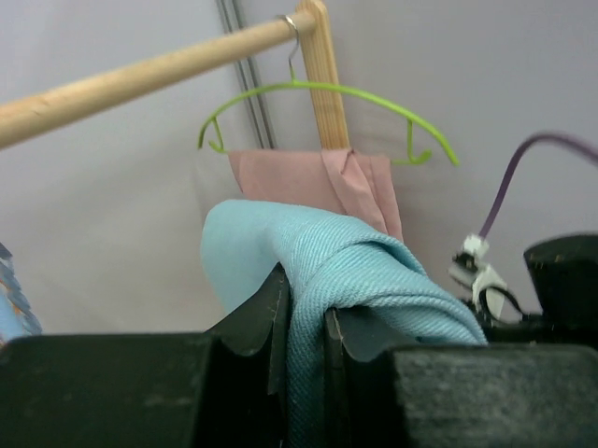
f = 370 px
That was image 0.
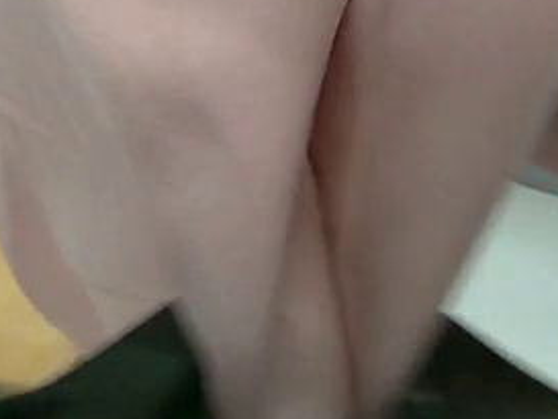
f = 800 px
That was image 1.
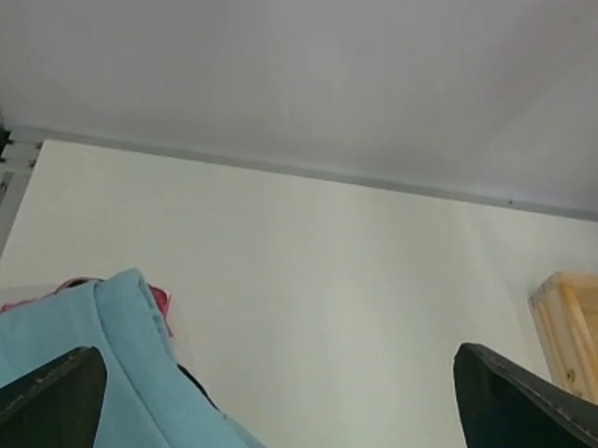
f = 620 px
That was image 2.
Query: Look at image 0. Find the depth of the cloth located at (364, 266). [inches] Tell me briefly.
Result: About 4.2 inches.
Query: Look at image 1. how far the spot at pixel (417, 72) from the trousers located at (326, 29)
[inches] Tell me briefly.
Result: Best guess: 0.5 inches.
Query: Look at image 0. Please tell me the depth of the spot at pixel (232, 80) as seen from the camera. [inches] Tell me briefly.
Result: Maybe 27.9 inches.
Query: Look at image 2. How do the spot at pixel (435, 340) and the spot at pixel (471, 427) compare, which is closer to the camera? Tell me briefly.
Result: It's the spot at pixel (471, 427).
